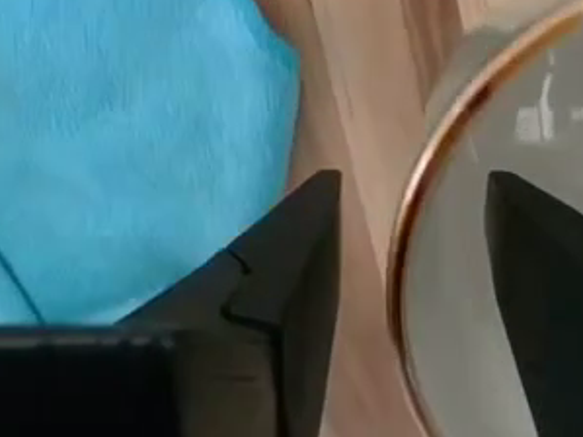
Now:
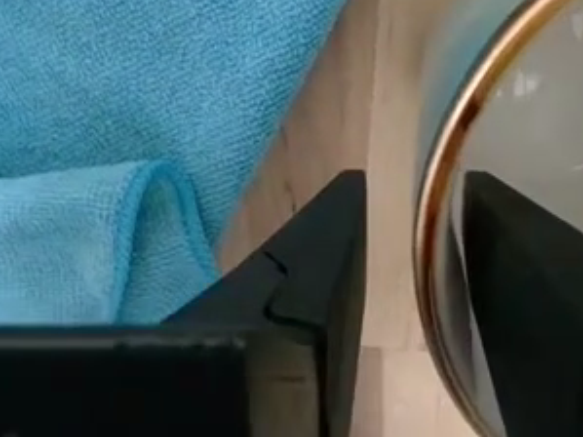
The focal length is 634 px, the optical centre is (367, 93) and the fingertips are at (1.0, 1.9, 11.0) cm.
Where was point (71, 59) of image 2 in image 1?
[89, 216]
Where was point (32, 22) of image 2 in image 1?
[50, 193]
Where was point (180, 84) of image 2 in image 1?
[183, 215]
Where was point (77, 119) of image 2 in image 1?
[109, 266]
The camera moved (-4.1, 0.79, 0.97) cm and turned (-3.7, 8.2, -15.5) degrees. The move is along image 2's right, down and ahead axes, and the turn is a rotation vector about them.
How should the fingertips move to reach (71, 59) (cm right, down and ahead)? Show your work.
In image 1: (89, 216)
Lens distortion: small
With the camera's turn undone = (89, 216) rotated by (3.7, -8.2, 15.5) degrees = (-44, 86)
Shift in x = -44 - 71 = -115 px
Pixels from centre = -44 - 367 = -411 px
Depth = (focal length * move right - pixels from centre * move ahead) / shift = (634 * (-4.1) - (-411) * 0.97) / (-115) = (-2599.4 - (-398.67)) / (-115) = -2200.73 / (-115) = 19.1 cm
Right of the camera = (x - centre x) * depth / focal length = (71 - 367) * 19.1 / 634 = -8.9 cm
Down from the camera = (y - centre y) * depth / focal length = (59 - 93) * 19.1 / 634 = -1.0 cm
Offset = (right, down, depth) - fingertips = (-8.9, -1.0, 19.1) - (1.0, 1.9, 11.0) = (-9.9, -2.9, 8.1) cm
Between the fingers? no
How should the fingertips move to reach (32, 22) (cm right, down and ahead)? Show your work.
In image 1: (50, 193)
Lens distortion: small
With the camera's turn undone = (50, 193) rotated by (3.7, -8.2, 15.5) degrees = (-82, 50)
Shift in x = -82 - 32 = -114 px
Pixels from centre = -82 - 367 = -449 px
Depth = (focal length * move right - pixels from centre * move ahead) / shift = (634 * (-4.1) - (-449) * 0.97) / (-114) = (-2599.4 - (-435.53)) / (-114) = -2163.87 / (-114) = 19.0 cm
Right of the camera = (x - centre x) * depth / focal length = (32 - 367) * 19.0 / 634 = -10.0 cm
Down from the camera = (y - centre y) * depth / focal length = (22 - 93) * 19.0 / 634 = -2.1 cm
Offset = (right, down, depth) - fingertips = (-10.0, -2.1, 19.0) - (1.0, 1.9, 11.0) = (-11.0, -4.0, 8.0) cm
Between the fingers? no
